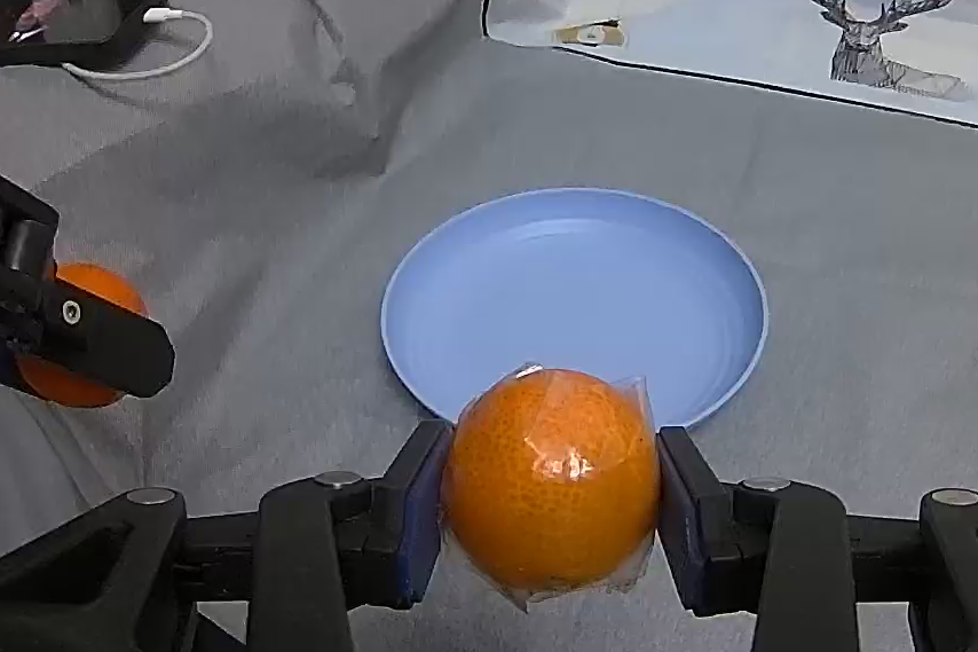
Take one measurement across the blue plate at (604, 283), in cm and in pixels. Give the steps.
Actual span ≈ 19.7 cm
Opposite edges: (384, 300), (766, 311)
Span in the image = √((766 − 384)² + (311 − 300)²) = 382 px
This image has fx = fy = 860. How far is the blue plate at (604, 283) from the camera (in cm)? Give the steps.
Depth = focal length × actual span ÷ span in the image = 860 × 19.7 ÷ 382 = 44.4 cm
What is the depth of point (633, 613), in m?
0.323
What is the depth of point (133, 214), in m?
0.393
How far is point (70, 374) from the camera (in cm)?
18.5
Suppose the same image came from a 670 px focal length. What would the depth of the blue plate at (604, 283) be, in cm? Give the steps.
Depth = focal length × actual span ÷ span in the image = 670 × 19.7 ÷ 382 = 34.6 cm
